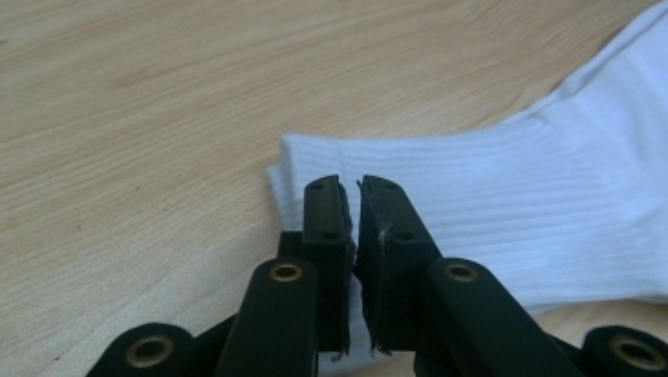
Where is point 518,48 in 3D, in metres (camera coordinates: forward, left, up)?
(0.196, -0.088, 0.067)

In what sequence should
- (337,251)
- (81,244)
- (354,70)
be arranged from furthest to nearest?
(354,70) → (81,244) → (337,251)

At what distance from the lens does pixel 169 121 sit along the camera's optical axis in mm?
162

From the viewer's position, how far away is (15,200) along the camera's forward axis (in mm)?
139

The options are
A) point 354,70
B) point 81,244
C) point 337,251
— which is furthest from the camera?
point 354,70

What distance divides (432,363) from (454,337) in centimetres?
1.3

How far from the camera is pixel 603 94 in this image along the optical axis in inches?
7.08

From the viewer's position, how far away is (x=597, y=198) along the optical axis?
0.473ft

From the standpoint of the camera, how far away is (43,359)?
11.2 cm

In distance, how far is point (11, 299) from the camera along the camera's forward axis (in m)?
0.12

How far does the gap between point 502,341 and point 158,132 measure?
0.479ft

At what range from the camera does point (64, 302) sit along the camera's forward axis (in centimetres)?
12.1

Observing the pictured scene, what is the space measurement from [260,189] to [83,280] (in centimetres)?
6.7

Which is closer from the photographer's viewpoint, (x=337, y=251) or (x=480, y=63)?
(x=337, y=251)

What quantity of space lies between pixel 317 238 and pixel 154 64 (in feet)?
0.47

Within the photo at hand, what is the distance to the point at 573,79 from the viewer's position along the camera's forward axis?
0.18m

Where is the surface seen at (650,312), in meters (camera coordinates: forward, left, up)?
(0.121, -0.094, -0.037)

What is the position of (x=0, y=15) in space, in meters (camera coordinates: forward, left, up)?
(0.192, 0.168, 0.087)

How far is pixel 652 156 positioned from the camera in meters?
0.16

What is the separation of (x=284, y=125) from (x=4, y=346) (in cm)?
12.0

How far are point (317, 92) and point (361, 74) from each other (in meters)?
0.02

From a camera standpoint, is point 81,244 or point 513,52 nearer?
point 81,244

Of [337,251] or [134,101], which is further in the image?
[134,101]
